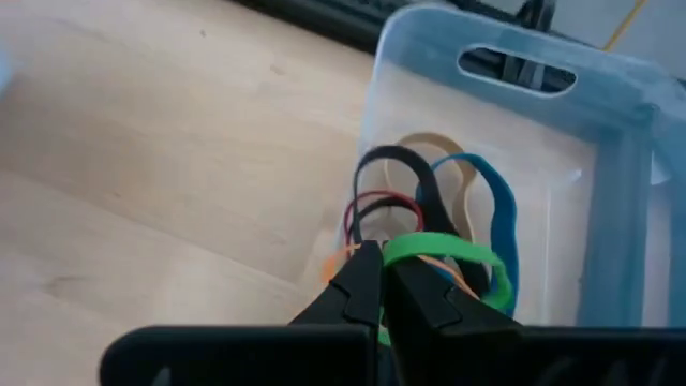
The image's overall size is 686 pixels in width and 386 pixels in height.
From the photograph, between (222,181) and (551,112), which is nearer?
(222,181)

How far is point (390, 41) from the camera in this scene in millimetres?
150

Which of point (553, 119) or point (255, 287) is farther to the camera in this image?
point (553, 119)

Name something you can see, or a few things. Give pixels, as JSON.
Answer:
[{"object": "green rubber band", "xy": [445, 250]}, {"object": "clear bin", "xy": [504, 128]}]

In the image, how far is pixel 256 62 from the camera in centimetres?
22.3

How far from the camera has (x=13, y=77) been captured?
0.202 meters

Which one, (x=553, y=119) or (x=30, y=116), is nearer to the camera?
(x=30, y=116)

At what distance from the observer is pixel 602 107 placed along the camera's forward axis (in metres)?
0.215

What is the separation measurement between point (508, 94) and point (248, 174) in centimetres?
17.3

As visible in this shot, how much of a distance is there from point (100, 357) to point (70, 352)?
0.046ft

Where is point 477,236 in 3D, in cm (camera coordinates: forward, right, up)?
(20.2, 7.7, -2.4)

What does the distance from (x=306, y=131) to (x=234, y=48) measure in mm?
75

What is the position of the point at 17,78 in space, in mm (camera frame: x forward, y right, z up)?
(202, -192, 68)

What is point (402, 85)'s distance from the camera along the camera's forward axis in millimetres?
230

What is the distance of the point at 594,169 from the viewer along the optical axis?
8.83 inches

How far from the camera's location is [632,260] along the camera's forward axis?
18.8 centimetres

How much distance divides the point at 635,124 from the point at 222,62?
0.262 m

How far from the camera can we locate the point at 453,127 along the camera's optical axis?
22.4 cm
